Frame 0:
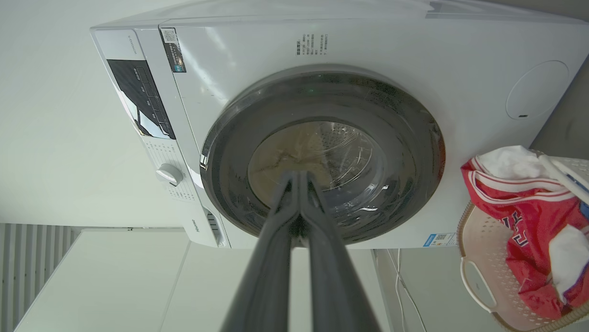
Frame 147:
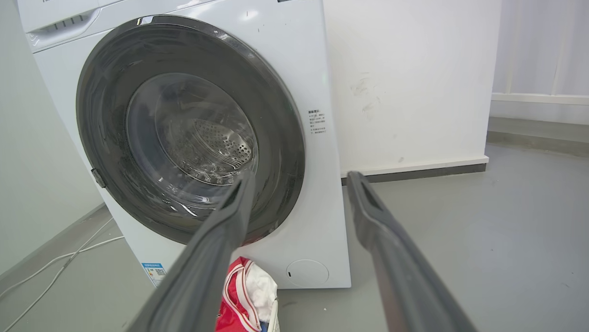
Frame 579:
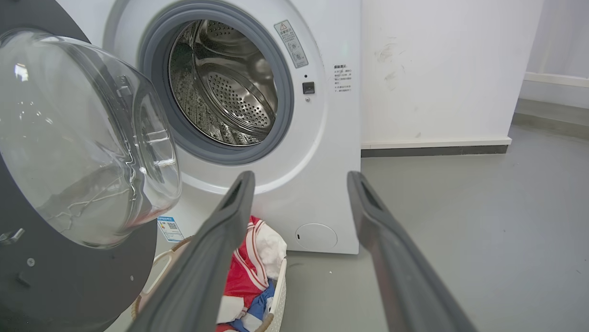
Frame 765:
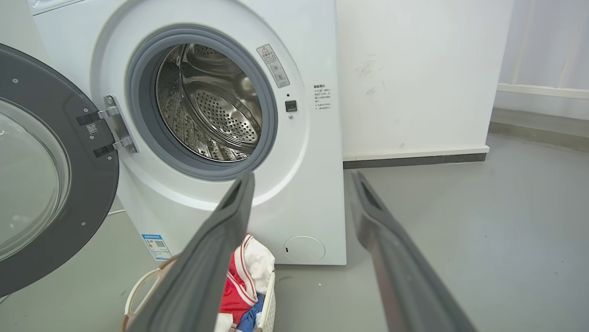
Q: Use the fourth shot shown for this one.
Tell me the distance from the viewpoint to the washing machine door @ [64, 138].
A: 0.458 metres
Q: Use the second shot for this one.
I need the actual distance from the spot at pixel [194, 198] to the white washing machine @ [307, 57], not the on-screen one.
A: 0.418 metres
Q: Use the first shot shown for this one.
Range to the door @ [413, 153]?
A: 0.435 metres
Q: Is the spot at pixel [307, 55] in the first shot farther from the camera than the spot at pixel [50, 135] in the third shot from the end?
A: no
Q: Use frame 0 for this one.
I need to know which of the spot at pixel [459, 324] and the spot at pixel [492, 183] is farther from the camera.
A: the spot at pixel [459, 324]
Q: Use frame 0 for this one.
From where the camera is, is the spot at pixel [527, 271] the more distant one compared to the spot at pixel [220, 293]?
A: no
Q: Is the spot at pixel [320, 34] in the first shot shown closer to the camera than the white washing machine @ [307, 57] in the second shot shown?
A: yes
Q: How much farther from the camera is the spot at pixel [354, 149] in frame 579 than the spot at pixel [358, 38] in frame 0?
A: 0.135 metres
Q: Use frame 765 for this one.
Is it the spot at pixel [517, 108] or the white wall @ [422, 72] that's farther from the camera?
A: the spot at pixel [517, 108]
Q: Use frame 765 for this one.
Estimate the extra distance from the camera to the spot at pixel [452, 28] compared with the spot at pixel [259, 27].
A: 0.432 metres
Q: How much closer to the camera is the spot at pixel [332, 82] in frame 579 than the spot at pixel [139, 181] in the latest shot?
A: 0.184 metres
